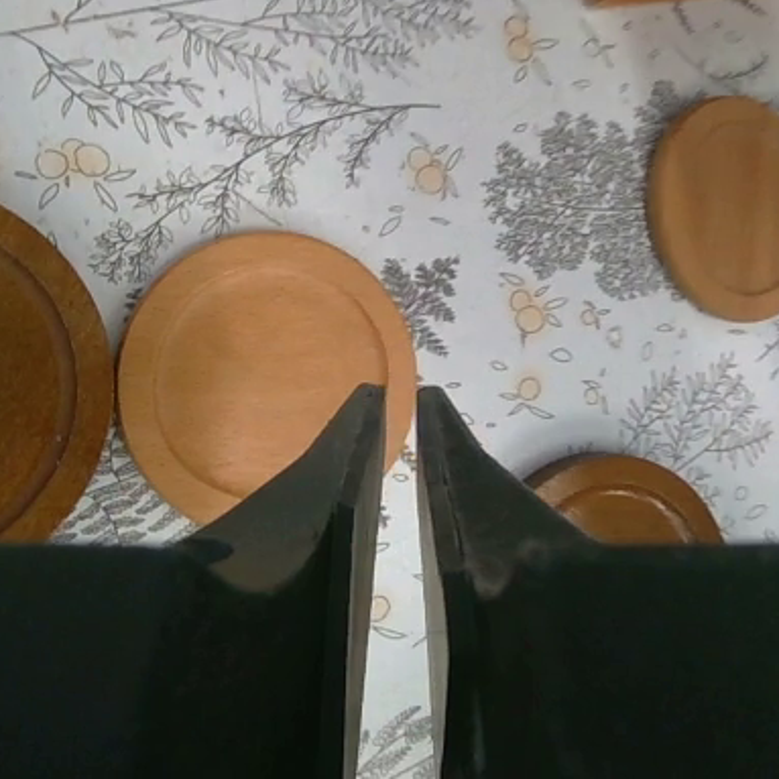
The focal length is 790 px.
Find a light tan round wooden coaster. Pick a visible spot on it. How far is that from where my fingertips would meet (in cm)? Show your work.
Where the fingertips would meet: pixel (396, 401), depth ≈ 14.9 cm
Light tan round wooden coaster: pixel (255, 336), depth ≈ 23.1 cm
Ahead = object depth - fingertip depth = 23.1 - 14.9 = 8.2 cm
Right of the fingertips ≈ -4.3 cm
Down from the fingertips ≈ -0.9 cm
Total distance = √(ahead² + right² + down²) = √(8.2² + (-4.3)² + (-0.9)²) = 9.3 cm
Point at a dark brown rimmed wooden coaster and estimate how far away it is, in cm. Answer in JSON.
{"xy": [625, 499], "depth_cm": 27.6}
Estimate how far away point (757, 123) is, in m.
0.316
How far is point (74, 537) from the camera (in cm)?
21.4
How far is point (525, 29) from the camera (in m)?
0.281
